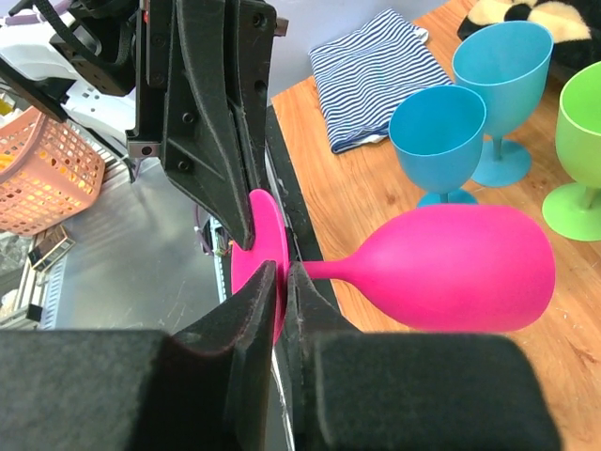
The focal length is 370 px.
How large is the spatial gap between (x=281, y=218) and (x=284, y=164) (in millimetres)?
481

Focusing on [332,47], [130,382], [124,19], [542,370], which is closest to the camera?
[130,382]

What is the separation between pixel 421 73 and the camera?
577 mm

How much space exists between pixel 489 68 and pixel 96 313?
671mm

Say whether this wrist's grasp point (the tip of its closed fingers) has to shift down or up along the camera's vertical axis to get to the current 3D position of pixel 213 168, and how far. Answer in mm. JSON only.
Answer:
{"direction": "up", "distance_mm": 48}

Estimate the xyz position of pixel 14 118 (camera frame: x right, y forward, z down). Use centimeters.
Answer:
(-60.9, 77.6, -22.4)

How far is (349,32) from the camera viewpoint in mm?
704

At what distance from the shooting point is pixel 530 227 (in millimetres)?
175

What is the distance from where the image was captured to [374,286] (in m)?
0.179

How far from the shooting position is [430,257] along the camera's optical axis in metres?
0.171

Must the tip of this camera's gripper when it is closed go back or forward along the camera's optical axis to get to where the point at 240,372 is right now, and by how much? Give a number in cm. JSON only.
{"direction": "back", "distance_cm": 10.3}

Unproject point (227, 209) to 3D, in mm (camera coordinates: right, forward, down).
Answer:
(-36, 188, -7)

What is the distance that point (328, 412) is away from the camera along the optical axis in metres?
0.029

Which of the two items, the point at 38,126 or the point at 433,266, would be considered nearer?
the point at 433,266

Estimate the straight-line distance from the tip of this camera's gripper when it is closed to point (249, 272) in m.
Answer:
0.033

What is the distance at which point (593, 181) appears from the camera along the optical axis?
312mm

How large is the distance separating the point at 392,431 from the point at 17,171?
2.737 ft

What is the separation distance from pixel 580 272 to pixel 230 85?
0.387 meters

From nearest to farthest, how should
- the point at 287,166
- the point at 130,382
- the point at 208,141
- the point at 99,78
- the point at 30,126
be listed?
the point at 130,382 < the point at 208,141 < the point at 99,78 < the point at 287,166 < the point at 30,126

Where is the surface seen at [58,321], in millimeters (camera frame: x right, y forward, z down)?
(-426, 644, 176)

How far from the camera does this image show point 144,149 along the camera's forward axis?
210mm

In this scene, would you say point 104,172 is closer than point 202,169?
No

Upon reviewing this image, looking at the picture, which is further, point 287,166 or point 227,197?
point 287,166

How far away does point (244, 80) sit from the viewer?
183 millimetres

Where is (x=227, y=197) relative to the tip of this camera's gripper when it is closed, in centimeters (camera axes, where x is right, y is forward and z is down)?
(-2.9, 3.6, -3.2)

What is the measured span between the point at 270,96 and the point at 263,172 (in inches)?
24.72

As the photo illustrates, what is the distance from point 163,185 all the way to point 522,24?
0.619 meters
